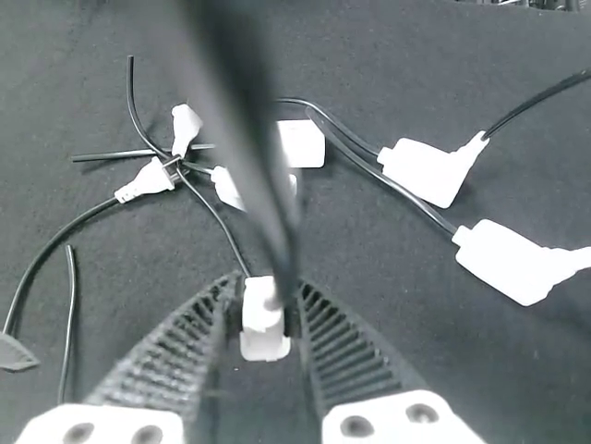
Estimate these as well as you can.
For this image, determine the depth of the surface at <58, 92>.
Maybe 34.7 centimetres.

Check whether the distance from the camera to the surface at <464, 203> is below 60 centimetres.
yes

The surface at <490, 165> from the surface at <362, 29>, distance?
The distance is about 15.3 centimetres.

Report the point-to-point distance between the surface at <58, 92> and the surface at <282, 407>.
roughly 30.2 centimetres

How far from the camera would you say the surface at <526, 259> is?
Close to 22.4 centimetres.

From the camera, how far is the surface at <362, 29>?
Approximately 34.2 centimetres.

If I'm looking through this camera, how far away is the surface at <138, 375>?
About 8.6 centimetres.

